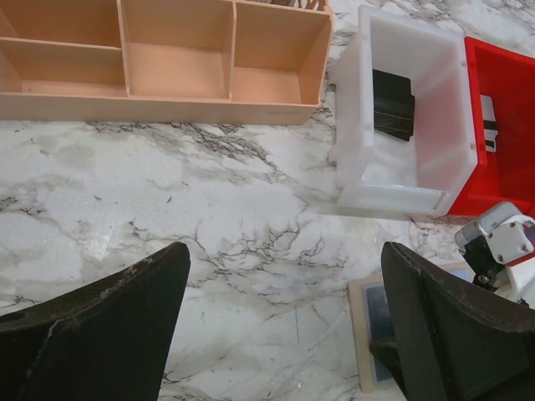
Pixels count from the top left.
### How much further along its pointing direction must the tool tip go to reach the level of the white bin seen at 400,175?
Close to 19.8 cm.

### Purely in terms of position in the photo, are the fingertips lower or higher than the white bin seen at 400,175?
In the photo, the fingertips appear lower than the white bin seen at 400,175.

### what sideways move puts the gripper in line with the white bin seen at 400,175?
Looks like 11.4 cm to the right.

